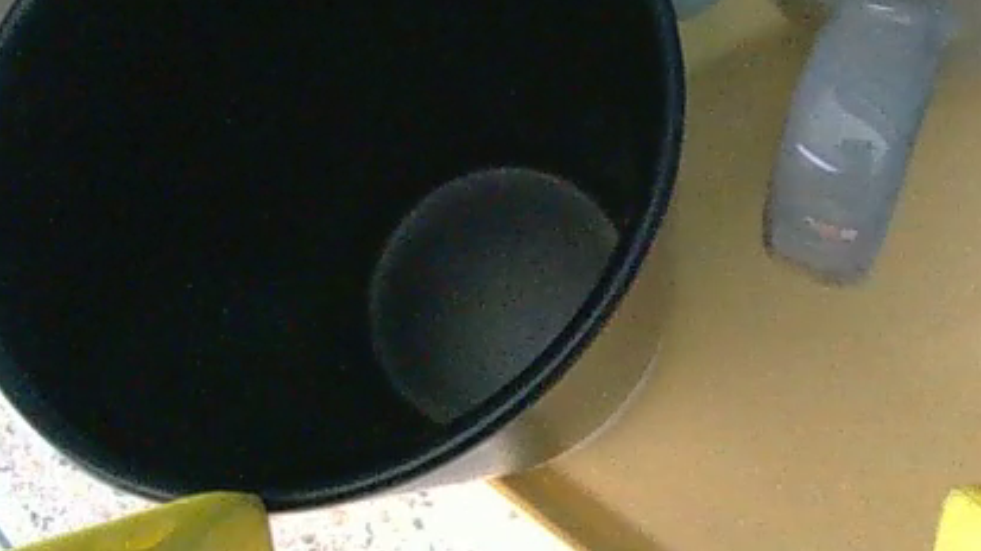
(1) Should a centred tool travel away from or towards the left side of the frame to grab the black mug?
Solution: Towards.
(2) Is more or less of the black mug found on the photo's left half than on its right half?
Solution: More.
